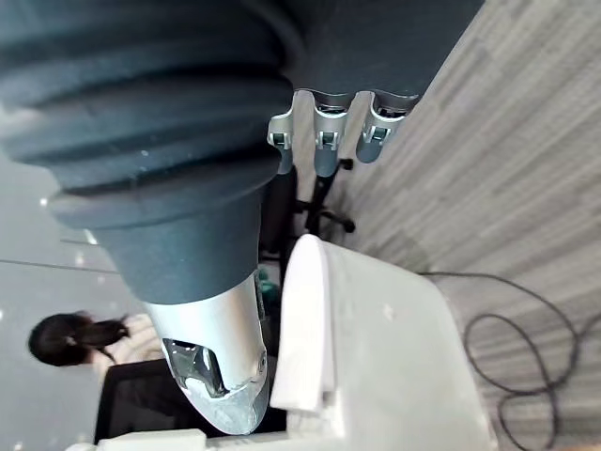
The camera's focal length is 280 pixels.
the point at (403, 20) distance from viewpoint	6 cm
measured depth of the point at (362, 361)	58 cm
farther one between the point at (199, 404) and the point at (362, 338)	The point at (362, 338)
the point at (250, 369) depth	9 cm
depth difference (the point at (322, 271) farther than the point at (388, 20))	61 cm
